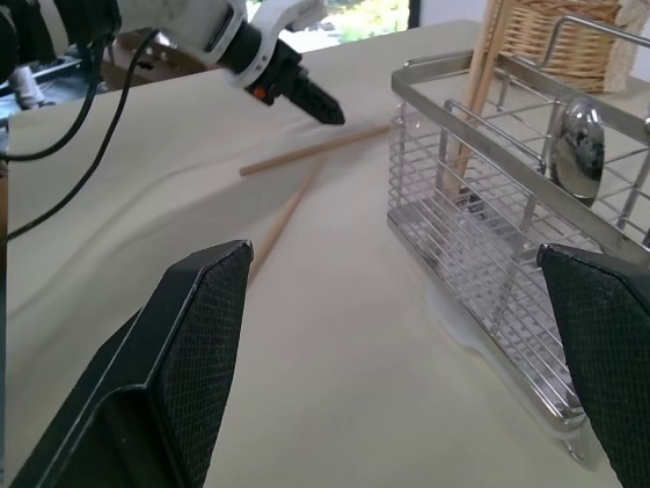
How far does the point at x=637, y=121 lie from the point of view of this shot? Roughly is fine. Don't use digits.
Two hundred nine millimetres

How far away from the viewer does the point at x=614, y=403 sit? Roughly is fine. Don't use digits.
Seventy-three millimetres

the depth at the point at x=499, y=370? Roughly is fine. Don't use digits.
Two hundred eighty-four millimetres

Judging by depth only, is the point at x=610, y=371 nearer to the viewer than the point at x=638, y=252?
Yep

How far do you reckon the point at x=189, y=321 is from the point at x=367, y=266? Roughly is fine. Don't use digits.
Two hundred ninety-nine millimetres

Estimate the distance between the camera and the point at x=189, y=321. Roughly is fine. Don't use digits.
Sixty-six millimetres

